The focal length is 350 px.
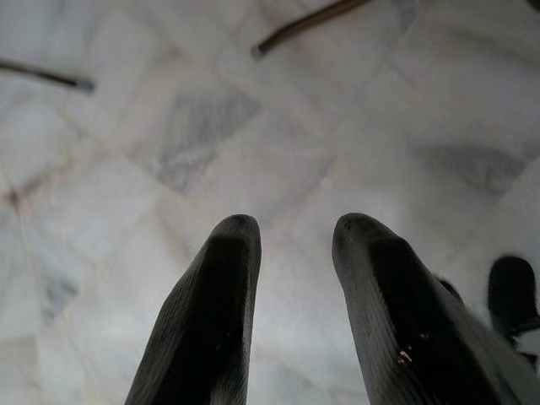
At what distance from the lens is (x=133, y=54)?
80.4 cm

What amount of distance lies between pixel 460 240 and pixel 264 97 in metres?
0.469

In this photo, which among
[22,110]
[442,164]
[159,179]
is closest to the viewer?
[442,164]

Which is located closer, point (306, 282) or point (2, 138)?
point (306, 282)

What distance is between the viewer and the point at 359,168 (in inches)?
26.08

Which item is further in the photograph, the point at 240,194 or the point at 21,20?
the point at 21,20

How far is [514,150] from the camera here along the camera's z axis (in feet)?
2.066

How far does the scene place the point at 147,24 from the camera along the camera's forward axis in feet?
2.649

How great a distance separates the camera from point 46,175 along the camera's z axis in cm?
80.9

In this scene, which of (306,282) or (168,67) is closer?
(306,282)

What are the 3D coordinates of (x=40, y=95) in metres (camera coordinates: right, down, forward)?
(-0.563, -0.260, 0.827)

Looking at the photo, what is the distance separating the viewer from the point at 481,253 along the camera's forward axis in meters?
0.624

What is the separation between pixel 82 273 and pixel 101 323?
12.0 cm

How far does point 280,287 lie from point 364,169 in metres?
0.283

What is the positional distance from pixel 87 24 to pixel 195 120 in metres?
0.392

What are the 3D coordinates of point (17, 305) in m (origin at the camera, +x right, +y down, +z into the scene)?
(-0.597, 0.242, 0.797)

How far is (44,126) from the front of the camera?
82.0cm

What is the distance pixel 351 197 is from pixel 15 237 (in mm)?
783

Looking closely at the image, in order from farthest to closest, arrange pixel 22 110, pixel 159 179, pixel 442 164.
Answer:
pixel 22 110 → pixel 159 179 → pixel 442 164

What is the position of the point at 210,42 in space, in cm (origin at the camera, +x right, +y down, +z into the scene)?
(-13.8, -35.8, 76.3)

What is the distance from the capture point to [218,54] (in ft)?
2.460

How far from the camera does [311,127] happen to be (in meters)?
0.680

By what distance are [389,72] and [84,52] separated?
2.323ft
